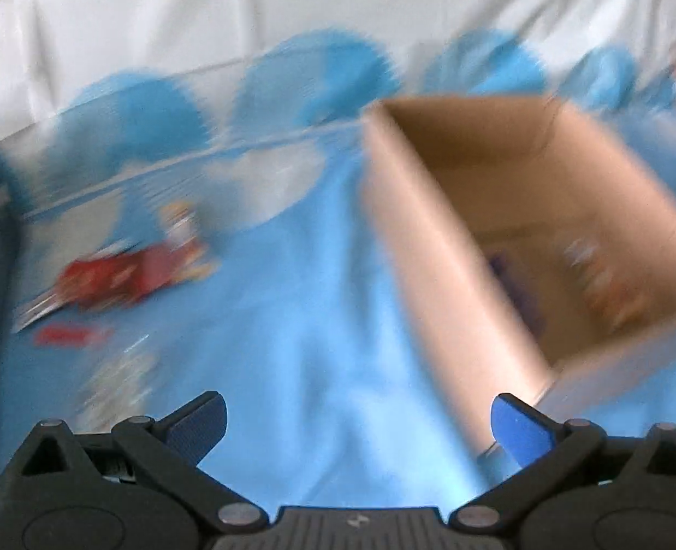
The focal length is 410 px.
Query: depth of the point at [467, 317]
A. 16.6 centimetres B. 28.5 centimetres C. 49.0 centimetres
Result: B
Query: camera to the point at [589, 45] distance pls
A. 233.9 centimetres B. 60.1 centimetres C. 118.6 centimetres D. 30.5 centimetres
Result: B
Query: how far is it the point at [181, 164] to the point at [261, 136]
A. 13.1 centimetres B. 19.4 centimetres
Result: A
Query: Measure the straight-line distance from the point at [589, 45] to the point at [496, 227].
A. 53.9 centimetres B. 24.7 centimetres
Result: A
